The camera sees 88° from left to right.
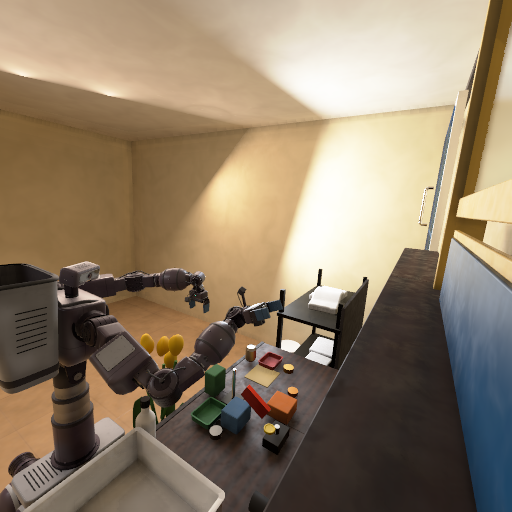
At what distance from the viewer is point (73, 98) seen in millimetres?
2557

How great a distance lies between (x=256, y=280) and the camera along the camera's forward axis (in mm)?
3457

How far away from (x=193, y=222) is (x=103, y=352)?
3.134 meters

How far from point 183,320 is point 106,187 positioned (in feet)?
7.929

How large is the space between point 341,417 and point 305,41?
1816 millimetres

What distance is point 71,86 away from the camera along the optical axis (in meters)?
2.270

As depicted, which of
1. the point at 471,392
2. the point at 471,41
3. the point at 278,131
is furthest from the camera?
the point at 278,131

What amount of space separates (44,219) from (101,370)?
3662mm

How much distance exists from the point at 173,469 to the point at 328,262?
2397 millimetres

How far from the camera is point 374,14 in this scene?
1228 millimetres

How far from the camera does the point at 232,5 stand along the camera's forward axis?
4.014 feet

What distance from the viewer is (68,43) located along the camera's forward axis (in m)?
1.615

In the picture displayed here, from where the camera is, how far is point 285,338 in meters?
3.344

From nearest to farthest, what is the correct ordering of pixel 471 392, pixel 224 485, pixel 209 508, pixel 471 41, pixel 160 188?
1. pixel 471 392
2. pixel 209 508
3. pixel 224 485
4. pixel 471 41
5. pixel 160 188

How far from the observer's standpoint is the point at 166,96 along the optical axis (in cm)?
237.0

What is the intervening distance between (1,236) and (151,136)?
2.301m

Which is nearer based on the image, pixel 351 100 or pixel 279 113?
pixel 351 100

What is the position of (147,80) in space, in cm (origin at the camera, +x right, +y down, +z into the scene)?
(-84.4, -136.6, 206.6)

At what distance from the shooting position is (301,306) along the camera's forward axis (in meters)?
1.990

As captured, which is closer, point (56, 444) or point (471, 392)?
point (471, 392)

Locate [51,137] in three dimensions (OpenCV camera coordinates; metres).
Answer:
(-2.689, -1.558, 3.491)

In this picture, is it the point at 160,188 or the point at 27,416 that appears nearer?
the point at 27,416

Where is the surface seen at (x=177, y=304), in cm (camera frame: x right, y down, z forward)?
(-128.7, 79.5, 435.2)
